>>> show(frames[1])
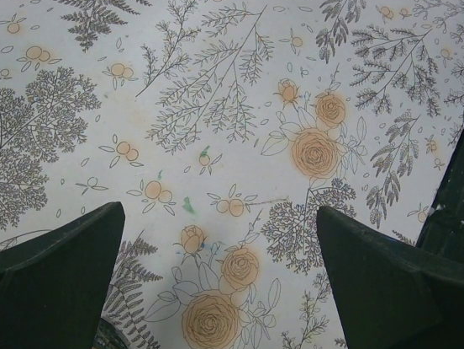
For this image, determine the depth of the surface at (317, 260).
24.6 centimeters.
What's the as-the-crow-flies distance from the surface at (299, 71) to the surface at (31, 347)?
25.7 centimeters.
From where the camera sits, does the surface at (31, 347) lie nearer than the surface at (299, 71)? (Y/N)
Y.
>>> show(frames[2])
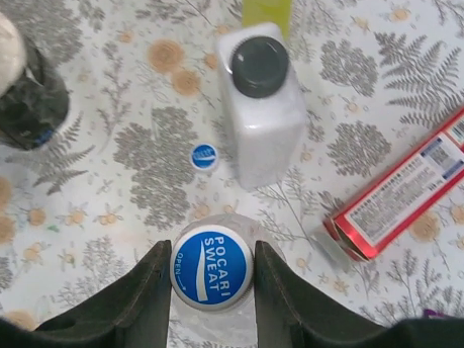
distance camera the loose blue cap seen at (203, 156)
39.8 centimeters.
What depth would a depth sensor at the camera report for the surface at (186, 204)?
40.2 centimeters.
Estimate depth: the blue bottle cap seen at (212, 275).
13.0 centimeters.
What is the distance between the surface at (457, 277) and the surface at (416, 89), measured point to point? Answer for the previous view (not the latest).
27.2 centimeters.
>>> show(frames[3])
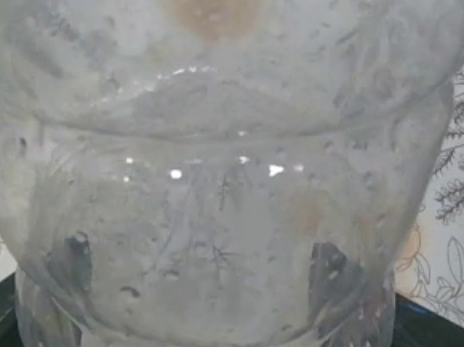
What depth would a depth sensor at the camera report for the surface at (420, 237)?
27.9 centimeters.
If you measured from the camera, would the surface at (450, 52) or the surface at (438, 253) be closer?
The surface at (438, 253).
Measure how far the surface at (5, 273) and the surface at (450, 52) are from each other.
23.7 centimeters.
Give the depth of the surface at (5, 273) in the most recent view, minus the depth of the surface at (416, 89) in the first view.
-4.9 centimeters.
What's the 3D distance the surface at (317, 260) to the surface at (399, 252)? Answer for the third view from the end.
16.2 centimeters.
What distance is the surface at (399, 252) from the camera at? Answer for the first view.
9.1 centimeters.
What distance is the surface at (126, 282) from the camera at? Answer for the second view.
9.8 centimeters.
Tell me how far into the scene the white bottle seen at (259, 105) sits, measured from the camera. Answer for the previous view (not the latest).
24.9 centimeters.
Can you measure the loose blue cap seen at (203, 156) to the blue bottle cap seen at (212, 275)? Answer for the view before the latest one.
27.4 centimeters.
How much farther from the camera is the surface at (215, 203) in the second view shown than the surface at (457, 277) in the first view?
33.0 centimeters.
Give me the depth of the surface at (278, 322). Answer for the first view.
23.2 centimeters.
